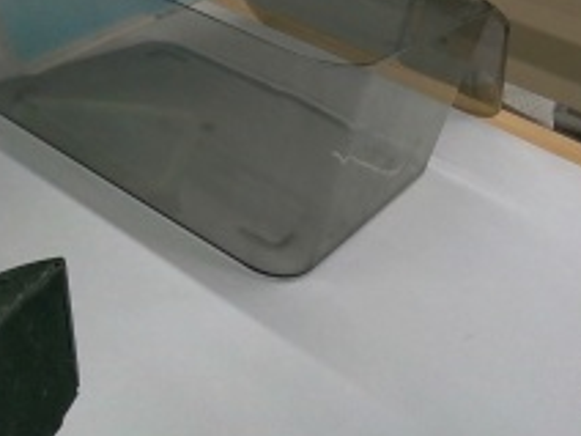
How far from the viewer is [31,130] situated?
307mm

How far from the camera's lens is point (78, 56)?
26.0 cm

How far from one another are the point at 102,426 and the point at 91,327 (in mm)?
43

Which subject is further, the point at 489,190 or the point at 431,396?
the point at 489,190

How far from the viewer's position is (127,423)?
18.6cm

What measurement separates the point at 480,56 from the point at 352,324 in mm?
208

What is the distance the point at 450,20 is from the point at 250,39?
0.17 meters

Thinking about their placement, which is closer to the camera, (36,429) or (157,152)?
(36,429)

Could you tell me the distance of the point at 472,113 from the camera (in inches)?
17.49

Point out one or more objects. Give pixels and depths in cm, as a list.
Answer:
- box (250, 152): 22.8 cm

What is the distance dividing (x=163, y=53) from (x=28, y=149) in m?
0.11

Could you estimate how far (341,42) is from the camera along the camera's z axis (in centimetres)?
37.9

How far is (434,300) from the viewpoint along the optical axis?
265mm

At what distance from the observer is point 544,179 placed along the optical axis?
1.249 ft

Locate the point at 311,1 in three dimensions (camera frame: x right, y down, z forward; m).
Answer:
(0.013, -0.135, 0.378)

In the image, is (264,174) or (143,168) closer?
(264,174)

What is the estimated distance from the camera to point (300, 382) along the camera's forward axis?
0.21m

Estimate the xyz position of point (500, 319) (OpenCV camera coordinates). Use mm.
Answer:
(92, 45, 262)
